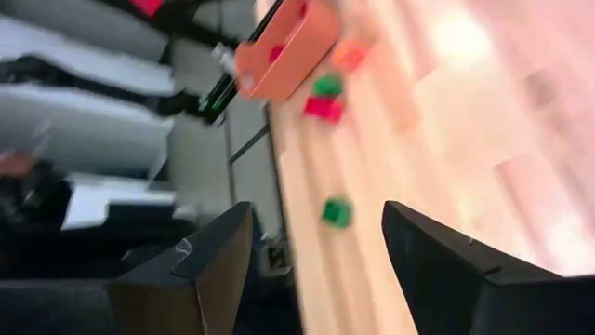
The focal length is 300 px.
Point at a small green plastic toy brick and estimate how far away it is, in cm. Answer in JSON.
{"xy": [337, 207], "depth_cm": 40.6}
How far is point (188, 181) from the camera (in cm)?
341.7
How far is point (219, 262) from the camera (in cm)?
6.9
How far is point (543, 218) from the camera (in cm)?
24.7
